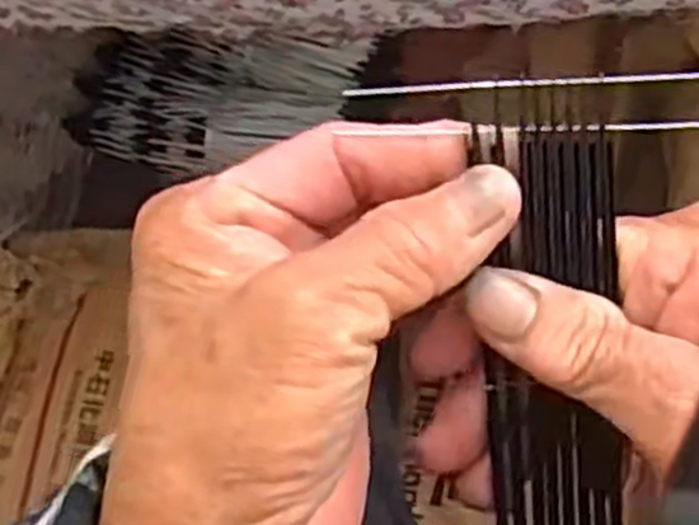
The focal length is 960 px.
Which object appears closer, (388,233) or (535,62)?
(388,233)

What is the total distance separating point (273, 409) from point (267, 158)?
0.211 ft

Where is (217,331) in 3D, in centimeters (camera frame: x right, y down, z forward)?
(-2.7, 1.4, 20.7)

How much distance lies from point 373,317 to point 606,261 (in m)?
0.067

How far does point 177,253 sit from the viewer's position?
221mm

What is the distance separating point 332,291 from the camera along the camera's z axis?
203 mm

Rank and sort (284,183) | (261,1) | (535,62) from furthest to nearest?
(535,62), (261,1), (284,183)

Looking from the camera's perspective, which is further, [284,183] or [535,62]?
[535,62]

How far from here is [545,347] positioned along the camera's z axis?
0.229m

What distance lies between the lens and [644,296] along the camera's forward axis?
0.232 metres

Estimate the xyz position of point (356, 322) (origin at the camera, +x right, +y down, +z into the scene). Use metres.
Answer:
(0.002, 0.012, 0.203)

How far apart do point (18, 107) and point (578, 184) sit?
2.737ft

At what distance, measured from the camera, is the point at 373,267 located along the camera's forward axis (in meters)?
0.210

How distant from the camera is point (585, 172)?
0.228 meters

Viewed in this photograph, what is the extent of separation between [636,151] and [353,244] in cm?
76.5

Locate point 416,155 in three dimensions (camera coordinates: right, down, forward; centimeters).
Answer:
(1.6, -2.6, 23.3)

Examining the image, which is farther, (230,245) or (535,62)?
(535,62)

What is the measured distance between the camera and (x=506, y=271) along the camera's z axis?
23.5cm

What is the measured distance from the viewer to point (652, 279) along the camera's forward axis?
0.230 m

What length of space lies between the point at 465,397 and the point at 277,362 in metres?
0.077

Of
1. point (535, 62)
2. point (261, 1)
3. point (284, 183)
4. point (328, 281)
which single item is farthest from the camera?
point (535, 62)

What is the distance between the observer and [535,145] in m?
0.228

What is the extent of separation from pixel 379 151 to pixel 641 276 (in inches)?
2.81
